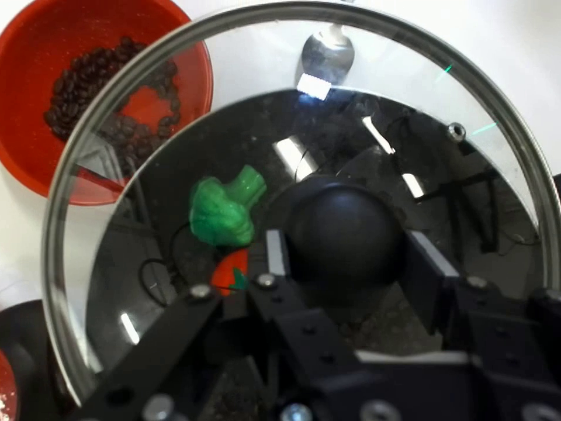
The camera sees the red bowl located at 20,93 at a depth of 316 mm.
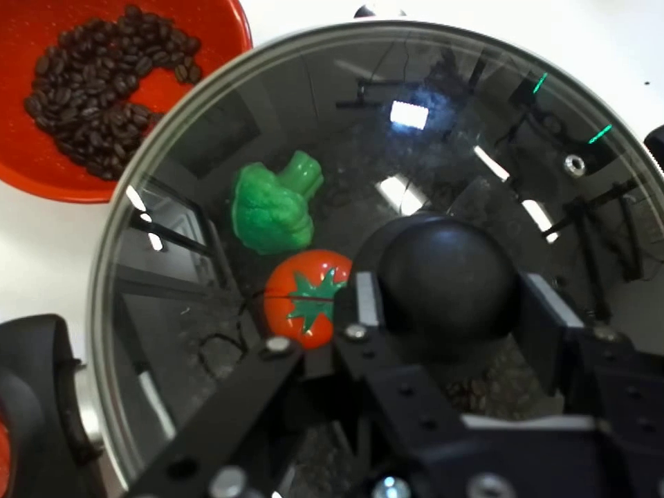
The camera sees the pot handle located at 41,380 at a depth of 191 mm.
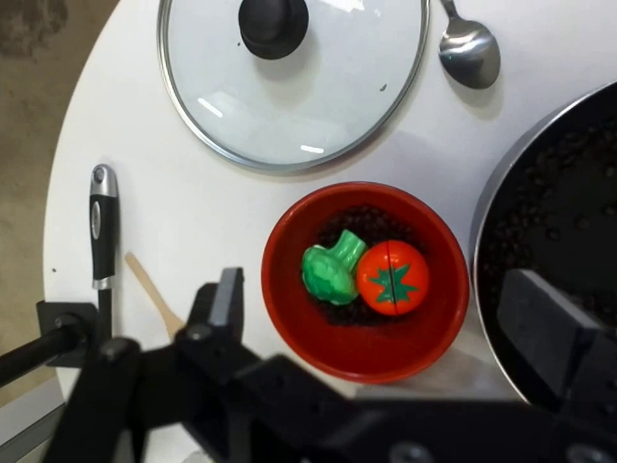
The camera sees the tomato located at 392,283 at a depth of 361 mm.
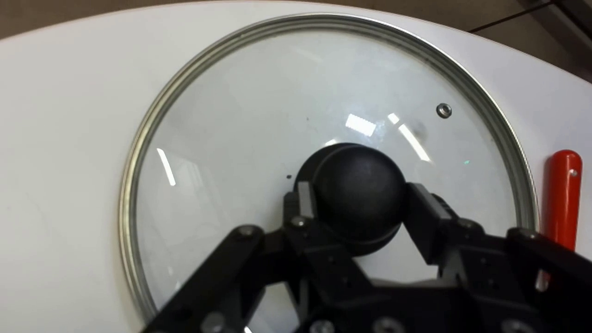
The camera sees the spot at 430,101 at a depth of 232 mm.
